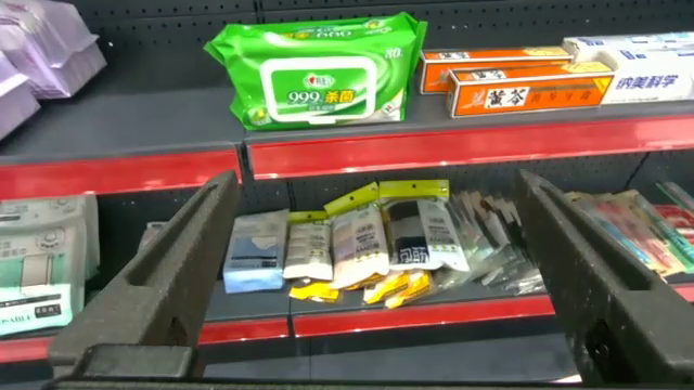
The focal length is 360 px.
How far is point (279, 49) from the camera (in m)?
0.338
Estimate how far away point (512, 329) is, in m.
1.023
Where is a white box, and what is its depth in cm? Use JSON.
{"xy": [654, 74], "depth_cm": 42.1}
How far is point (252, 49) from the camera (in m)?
0.338
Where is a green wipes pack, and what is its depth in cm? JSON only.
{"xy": [321, 72], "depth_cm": 34.8}
